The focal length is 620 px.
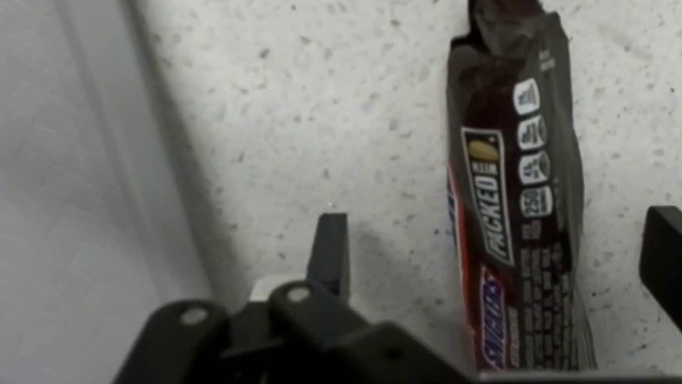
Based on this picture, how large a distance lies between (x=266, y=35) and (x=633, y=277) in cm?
13.2

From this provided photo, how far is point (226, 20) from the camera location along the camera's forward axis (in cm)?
15.6

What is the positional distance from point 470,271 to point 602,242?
1.79 inches

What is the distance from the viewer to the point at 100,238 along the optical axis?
0.175 metres

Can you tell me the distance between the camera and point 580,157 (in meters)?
0.160

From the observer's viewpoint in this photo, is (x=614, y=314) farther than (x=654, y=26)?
Yes

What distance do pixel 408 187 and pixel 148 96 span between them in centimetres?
7.3

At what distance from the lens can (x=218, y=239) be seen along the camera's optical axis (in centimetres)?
17.8

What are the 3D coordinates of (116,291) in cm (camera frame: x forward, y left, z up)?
(18.1, 6.4, -2.8)

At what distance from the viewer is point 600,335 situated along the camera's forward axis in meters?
0.195

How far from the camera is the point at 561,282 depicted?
0.151m

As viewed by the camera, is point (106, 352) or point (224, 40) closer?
point (224, 40)

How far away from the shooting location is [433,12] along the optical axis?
15.6 centimetres

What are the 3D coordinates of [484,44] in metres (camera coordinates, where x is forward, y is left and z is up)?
(0.133, -0.032, 0.032)

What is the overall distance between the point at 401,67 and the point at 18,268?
11.9cm

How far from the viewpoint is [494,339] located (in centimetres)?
17.0

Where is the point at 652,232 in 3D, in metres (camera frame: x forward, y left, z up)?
(0.152, -0.079, -0.010)

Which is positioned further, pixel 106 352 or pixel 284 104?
pixel 106 352

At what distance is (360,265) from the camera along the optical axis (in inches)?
7.20

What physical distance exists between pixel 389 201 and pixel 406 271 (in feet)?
0.076

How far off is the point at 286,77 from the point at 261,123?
0.047 feet
